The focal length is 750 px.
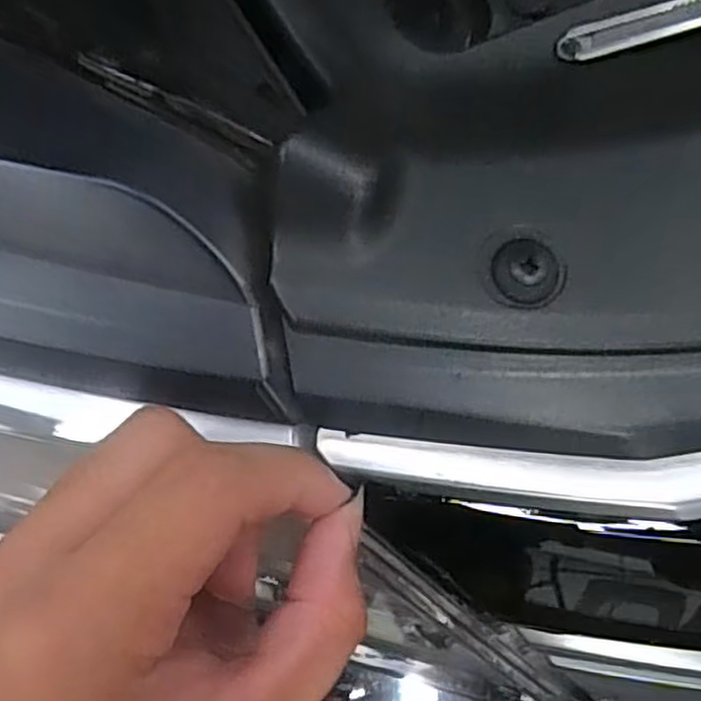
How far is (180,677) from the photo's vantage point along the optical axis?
14.4 cm

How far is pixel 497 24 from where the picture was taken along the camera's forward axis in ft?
0.832

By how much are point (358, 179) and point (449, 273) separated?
0.032 m

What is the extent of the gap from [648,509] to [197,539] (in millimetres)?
124

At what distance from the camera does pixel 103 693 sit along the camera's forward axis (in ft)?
0.419

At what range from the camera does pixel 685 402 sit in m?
0.197

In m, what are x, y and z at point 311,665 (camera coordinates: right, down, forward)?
(-0.009, 0.073, 0.163)

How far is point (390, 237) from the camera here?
19.4 cm

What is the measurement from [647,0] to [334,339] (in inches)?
6.30

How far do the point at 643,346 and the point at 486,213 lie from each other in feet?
0.172

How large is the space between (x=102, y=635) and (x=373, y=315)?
0.336 ft

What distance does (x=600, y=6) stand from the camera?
26.2 cm

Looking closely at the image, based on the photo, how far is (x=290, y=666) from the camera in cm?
16.0

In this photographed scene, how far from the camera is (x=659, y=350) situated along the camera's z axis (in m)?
0.197

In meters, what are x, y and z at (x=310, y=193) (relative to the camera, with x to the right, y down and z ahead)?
(-0.010, -0.036, 0.191)

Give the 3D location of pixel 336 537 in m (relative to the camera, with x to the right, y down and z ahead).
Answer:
(-0.004, 0.047, 0.179)

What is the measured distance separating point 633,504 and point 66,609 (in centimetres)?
14.5

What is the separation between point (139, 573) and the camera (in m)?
0.135
